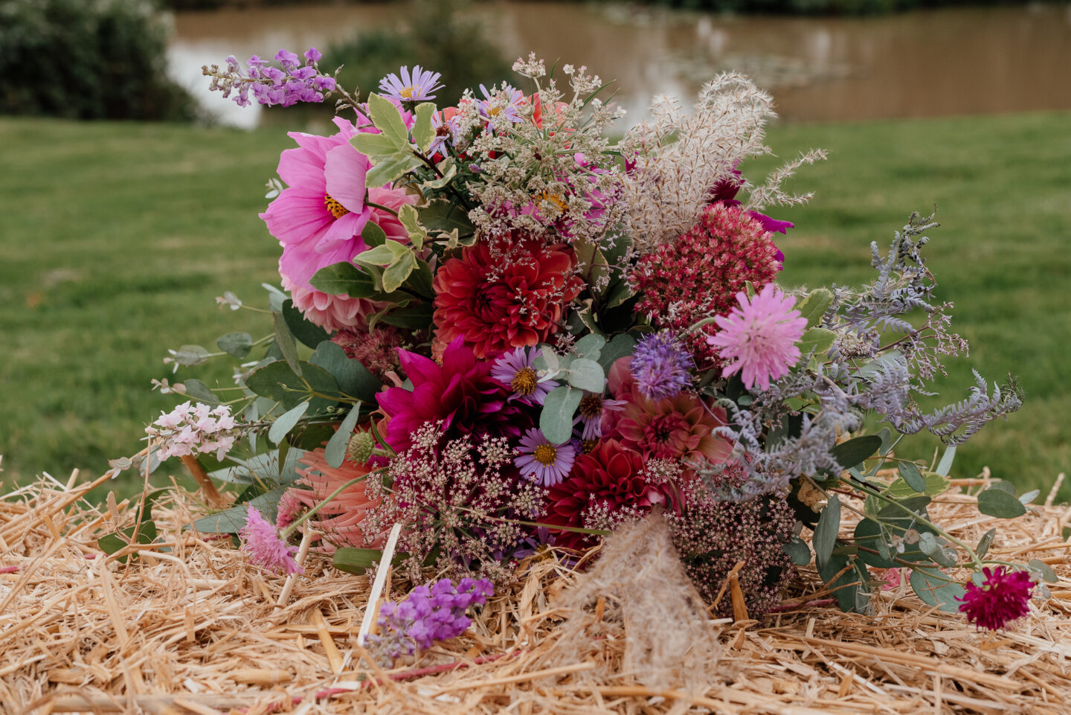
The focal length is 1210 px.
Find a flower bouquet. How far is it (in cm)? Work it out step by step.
Pixel: (572, 358)
Edges: (225, 294), (1034, 493)
Apparent size = sqrt((1034 - 225)^2 + (493 - 294)^2) = 833 px
Actual size ≈ 43.0 cm
Distance = focal length * actual size / apparent size = 1210 * 43.0 / 833 = 62.5 cm
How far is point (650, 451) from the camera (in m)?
0.616
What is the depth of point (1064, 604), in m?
0.648
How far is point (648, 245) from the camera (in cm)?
63.3
